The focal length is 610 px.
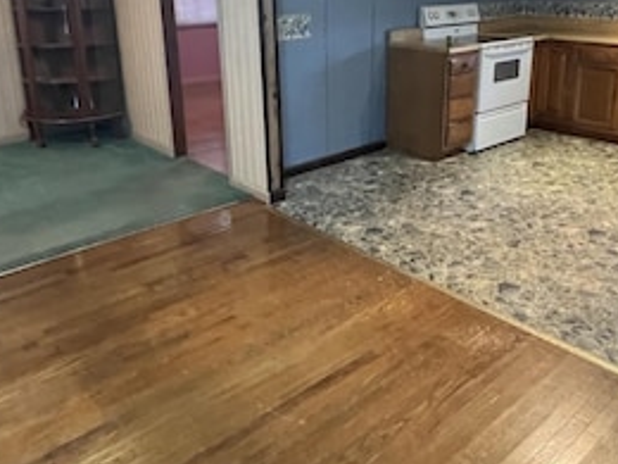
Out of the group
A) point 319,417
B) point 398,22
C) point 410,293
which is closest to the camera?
point 319,417

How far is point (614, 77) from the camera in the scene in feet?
16.2

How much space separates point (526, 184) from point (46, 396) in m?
3.28

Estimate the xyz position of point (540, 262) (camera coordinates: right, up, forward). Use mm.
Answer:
(1254, -140, 3255)

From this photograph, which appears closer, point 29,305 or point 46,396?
point 46,396

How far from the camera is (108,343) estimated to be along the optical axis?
2798 mm

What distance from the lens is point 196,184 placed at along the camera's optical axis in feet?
15.2

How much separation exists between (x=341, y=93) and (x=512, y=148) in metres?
1.58

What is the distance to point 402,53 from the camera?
188 inches

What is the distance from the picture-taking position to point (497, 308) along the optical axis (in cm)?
289

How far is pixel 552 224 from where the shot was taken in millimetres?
3678

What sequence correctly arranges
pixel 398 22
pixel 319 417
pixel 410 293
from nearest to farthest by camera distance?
1. pixel 319 417
2. pixel 410 293
3. pixel 398 22

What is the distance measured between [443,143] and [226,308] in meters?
2.51

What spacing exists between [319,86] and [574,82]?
2.38 m

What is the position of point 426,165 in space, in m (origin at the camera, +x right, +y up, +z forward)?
(0.95, 0.56, 4.78)

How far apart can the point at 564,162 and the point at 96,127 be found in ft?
13.9

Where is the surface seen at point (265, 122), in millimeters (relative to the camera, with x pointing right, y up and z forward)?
(-280, 762, 4043)

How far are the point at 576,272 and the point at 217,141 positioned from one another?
3.50 metres

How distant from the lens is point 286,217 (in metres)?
3.97

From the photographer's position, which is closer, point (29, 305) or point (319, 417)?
point (319, 417)

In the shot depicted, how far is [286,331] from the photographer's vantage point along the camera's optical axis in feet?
9.21

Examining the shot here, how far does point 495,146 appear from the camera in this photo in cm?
514

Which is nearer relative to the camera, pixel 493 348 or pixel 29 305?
pixel 493 348
